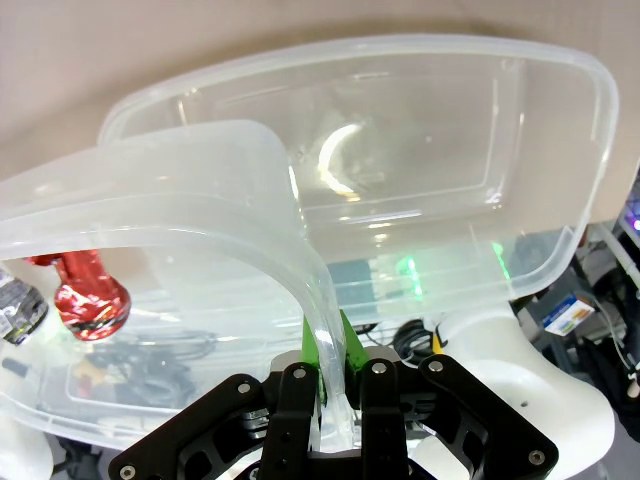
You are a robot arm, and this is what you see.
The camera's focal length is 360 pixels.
Looking at this photo, what's the depth of the spot at pixel (129, 106)?
24.9 cm
Estimate, in the real 3D scene, the distance from the spot at pixel (526, 131) to the spot at pixel (606, 406).
30.4 cm
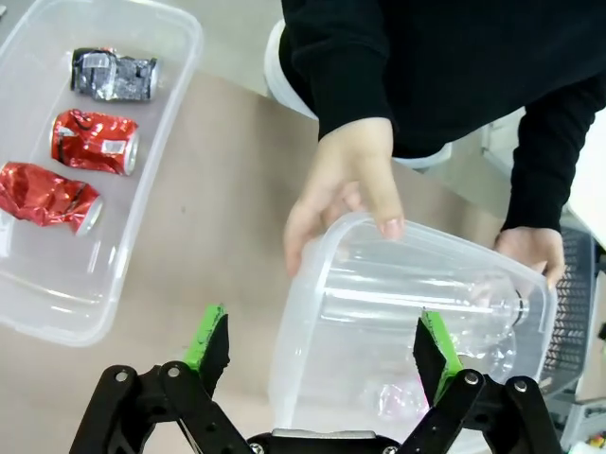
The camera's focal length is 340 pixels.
Looking at this photo, what's the depth of the spot at pixel (72, 259)?
32.3 cm
Estimate, in the real 3D scene, the distance from the spot at pixel (72, 259) to the cans at (96, 142).
13.2 cm
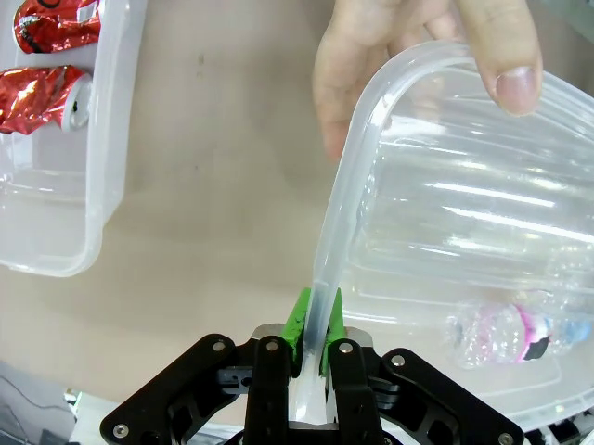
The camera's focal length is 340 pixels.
Looking at this photo, what's the depth of the spot at pixel (258, 41)?
24.3 cm
Estimate, in the real 3D scene, the distance from the spot at pixel (40, 22) to the spot at pixel (73, 300).
28.9 cm
